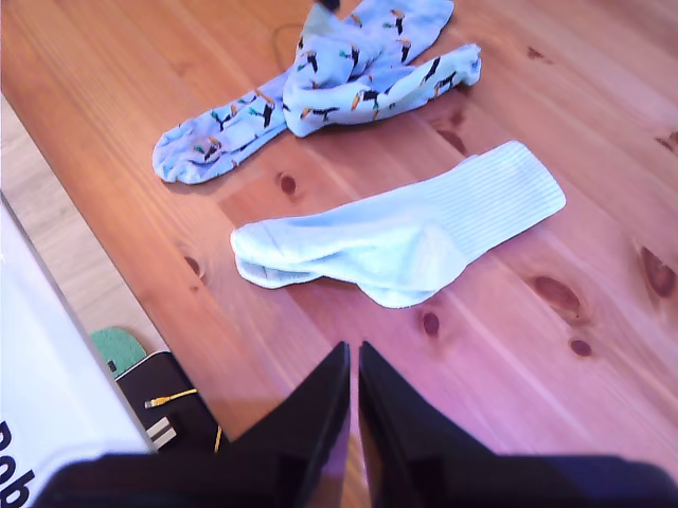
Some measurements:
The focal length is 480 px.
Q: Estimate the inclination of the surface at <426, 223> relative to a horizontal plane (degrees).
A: 29
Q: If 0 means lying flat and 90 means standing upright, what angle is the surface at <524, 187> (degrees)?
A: 21
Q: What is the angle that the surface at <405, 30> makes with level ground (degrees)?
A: 5
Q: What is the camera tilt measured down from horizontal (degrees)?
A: 64
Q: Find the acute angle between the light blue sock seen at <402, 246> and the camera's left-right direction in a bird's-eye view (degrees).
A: 26
